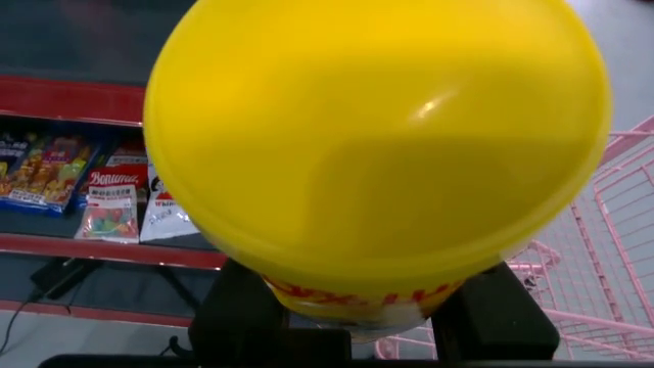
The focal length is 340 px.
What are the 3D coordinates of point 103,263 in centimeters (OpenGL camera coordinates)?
(-69.4, -24.9, -105.6)

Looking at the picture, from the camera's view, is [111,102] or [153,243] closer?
[111,102]

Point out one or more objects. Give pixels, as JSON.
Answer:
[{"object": "pink cart", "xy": [623, 256]}]

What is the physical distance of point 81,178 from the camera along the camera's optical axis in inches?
28.67

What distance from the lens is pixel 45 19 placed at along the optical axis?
0.395 meters

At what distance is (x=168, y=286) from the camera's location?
1.024 metres

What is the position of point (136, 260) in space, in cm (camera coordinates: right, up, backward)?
(-39.2, -15.8, -69.9)

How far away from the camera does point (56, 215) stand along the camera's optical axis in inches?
27.47

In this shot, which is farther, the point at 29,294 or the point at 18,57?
the point at 29,294

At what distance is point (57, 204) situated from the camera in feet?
2.261

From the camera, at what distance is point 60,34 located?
378 millimetres

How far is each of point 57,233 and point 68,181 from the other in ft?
0.369

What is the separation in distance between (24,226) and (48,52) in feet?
1.700

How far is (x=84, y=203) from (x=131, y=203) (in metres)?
0.115

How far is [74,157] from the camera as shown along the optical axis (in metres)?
0.750

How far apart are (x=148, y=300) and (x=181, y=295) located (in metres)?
0.098

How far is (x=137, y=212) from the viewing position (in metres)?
0.699

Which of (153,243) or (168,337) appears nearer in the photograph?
(153,243)
